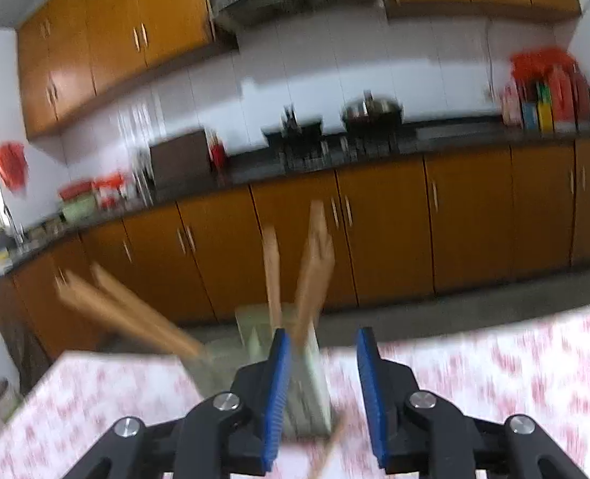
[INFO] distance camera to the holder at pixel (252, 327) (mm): 338
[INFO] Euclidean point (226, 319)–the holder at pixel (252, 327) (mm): 1505
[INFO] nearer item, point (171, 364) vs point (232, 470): point (232, 470)
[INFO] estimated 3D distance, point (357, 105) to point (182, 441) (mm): 1625
